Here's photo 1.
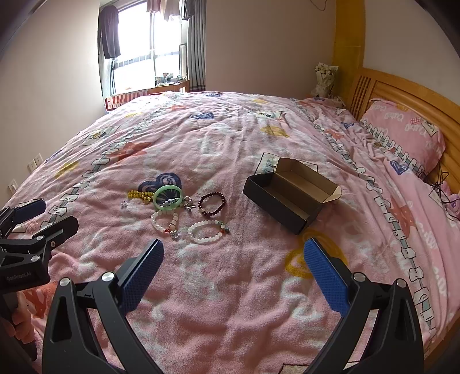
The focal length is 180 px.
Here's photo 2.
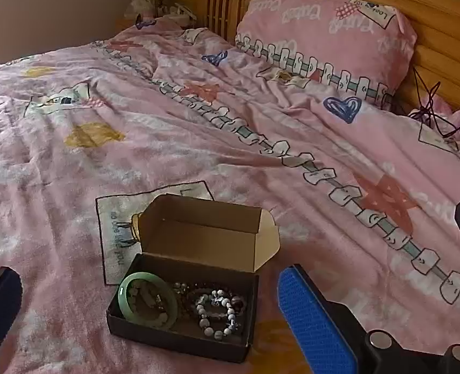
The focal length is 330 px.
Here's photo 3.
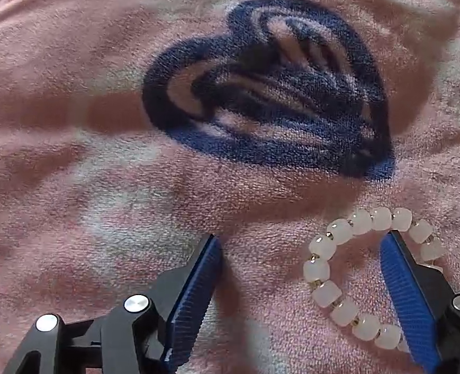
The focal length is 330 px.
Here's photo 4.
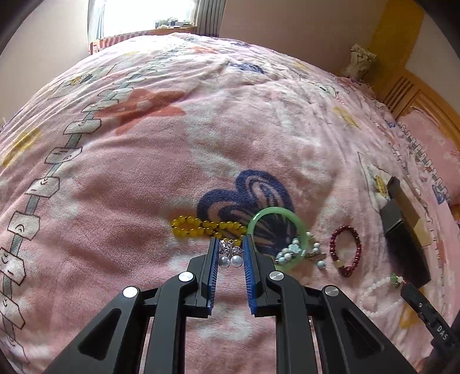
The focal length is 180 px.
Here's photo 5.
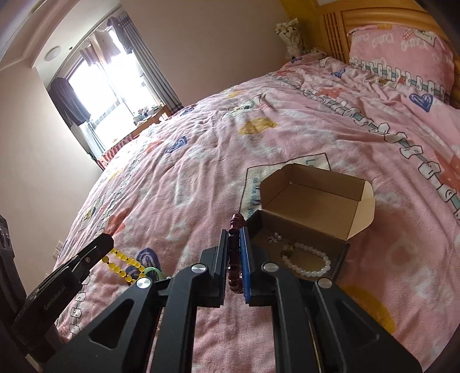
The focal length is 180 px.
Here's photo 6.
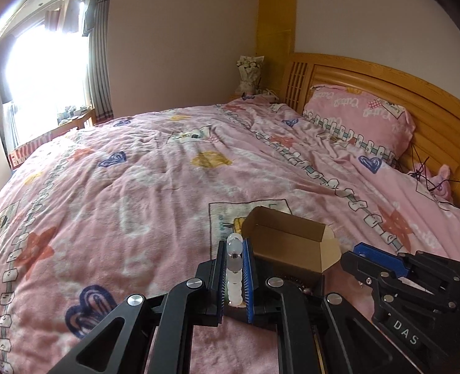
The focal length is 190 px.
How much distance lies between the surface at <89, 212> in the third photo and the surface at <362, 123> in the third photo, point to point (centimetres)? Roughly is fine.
13 centimeters

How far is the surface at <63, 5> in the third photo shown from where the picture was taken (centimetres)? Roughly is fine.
17 centimeters

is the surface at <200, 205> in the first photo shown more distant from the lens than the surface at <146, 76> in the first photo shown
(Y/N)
N

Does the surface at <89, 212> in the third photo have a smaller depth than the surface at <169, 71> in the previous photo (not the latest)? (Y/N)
Y

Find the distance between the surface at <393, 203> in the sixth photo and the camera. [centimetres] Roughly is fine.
45 centimeters

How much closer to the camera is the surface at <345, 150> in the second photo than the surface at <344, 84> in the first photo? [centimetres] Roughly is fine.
60 centimeters

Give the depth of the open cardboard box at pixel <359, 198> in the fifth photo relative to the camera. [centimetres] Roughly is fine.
24 centimeters

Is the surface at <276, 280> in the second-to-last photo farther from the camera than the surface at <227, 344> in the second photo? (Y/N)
N

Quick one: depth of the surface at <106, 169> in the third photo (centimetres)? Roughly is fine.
14 centimeters

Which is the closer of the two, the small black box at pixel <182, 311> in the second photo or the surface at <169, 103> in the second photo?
The small black box at pixel <182, 311> in the second photo

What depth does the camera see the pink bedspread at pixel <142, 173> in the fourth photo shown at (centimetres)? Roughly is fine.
19 centimeters

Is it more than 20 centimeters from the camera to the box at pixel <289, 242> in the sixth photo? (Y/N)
Y

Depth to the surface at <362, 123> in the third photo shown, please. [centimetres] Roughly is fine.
14 centimeters

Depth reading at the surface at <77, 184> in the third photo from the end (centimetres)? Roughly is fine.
17 centimeters

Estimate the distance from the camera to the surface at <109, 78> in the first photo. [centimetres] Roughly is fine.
202 centimeters

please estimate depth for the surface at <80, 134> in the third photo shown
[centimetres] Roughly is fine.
14 centimeters

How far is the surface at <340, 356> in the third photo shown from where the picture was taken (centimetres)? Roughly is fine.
10 centimeters

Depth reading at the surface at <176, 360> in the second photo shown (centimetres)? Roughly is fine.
31 centimeters

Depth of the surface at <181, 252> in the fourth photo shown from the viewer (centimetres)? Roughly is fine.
16 centimeters

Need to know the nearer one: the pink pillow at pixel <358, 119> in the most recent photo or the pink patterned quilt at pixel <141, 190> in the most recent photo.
The pink patterned quilt

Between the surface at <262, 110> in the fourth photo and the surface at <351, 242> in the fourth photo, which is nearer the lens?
The surface at <351, 242> in the fourth photo

